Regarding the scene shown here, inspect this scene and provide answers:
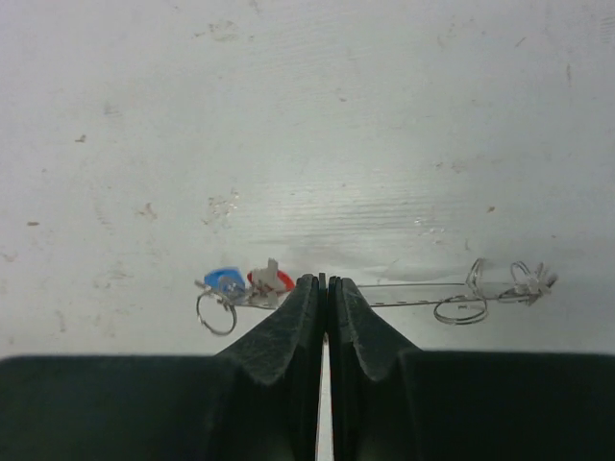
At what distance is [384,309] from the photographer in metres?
0.29

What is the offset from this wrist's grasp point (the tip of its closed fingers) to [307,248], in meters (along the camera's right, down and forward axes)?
(-0.006, -0.005, 0.165)

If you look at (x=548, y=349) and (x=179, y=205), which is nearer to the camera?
(x=548, y=349)

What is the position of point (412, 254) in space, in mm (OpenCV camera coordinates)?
(74, 17, 290)

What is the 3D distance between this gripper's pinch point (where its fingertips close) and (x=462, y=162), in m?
0.18

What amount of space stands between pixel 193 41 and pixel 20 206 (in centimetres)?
22.5

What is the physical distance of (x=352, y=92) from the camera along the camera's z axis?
30.6 centimetres

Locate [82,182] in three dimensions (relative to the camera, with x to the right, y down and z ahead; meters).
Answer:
(-0.199, -0.042, 0.381)

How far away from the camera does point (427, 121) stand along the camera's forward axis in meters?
0.29

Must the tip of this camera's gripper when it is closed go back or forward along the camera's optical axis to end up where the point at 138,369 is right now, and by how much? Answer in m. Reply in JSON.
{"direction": "back", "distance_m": 0.115}

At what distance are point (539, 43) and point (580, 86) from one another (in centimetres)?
4.0

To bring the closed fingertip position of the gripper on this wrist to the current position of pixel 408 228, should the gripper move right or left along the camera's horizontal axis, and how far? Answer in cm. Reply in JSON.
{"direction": "right", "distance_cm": 6.5}

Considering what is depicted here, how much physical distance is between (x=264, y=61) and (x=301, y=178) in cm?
9.8

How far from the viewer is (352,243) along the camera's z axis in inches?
11.94

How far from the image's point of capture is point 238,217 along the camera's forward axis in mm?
332

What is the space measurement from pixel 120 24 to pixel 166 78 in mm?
71

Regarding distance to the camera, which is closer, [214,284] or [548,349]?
[548,349]

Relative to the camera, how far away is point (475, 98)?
0.915 feet

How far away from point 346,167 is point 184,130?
142 millimetres

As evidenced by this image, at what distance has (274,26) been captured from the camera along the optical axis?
1.072 ft

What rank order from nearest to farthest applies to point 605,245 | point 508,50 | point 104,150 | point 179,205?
point 605,245 → point 508,50 → point 179,205 → point 104,150

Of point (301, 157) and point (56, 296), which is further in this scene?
point (56, 296)

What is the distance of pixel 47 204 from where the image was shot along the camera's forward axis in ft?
1.29

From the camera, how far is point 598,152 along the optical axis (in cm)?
25.4

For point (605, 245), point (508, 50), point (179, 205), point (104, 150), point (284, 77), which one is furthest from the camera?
point (104, 150)

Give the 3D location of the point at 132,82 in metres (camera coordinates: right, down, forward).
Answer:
(-0.150, -0.128, 0.367)

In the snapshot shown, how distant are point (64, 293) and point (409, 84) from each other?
0.34 m
